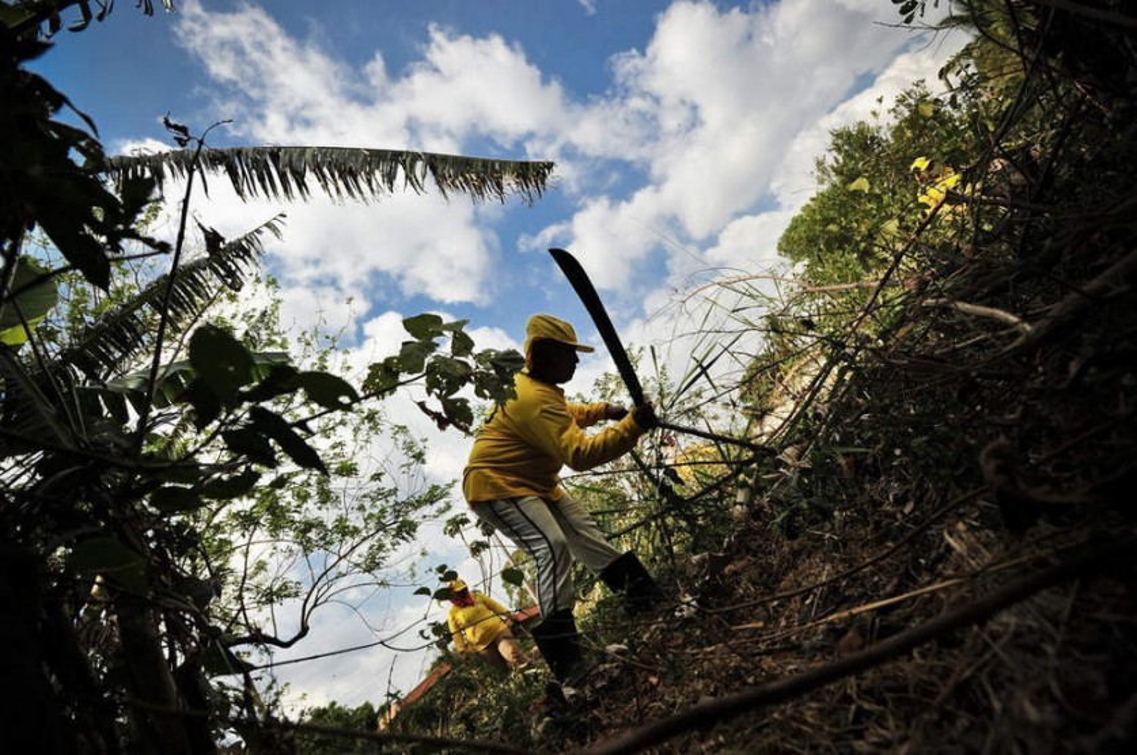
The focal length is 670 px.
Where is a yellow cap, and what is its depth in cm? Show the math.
Location: (552, 333)
Endpoints: (526, 327), (595, 349)
Size in the image = sqrt((595 - 526)**2 + (349 - 327)**2) = 72 px
Real size ~ 31.3 cm
Depth = focal length * real size / size in the image = 670 * 31.3 / 72 = 291.3 cm
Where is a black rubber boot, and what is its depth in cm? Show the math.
Location: (560, 645)
Endpoints: (553, 614), (567, 683)
Size in the image = sqrt((567 - 553)**2 + (683 - 614)**2) = 70 px
Real size ~ 24.5 cm
Depth = focal length * real size / size in the image = 670 * 24.5 / 70 = 234.5 cm
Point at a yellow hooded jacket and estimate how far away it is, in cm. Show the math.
Location: (539, 443)
Endpoints: (462, 474), (630, 413)
Size in the image = sqrt((630 - 462)**2 + (474 - 413)**2) = 179 px
Real size ~ 71.8 cm
Depth = focal length * real size / size in the image = 670 * 71.8 / 179 = 268.7 cm
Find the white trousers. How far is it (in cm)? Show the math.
Location: (550, 542)
Endpoints: (500, 500), (598, 573)
Size in the image = sqrt((598 - 500)**2 + (573 - 500)**2) = 122 px
Real size ~ 47.6 cm
Depth = focal length * real size / size in the image = 670 * 47.6 / 122 = 261.4 cm
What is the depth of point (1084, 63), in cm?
171.5
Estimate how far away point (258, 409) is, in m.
1.260
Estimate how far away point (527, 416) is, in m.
2.637
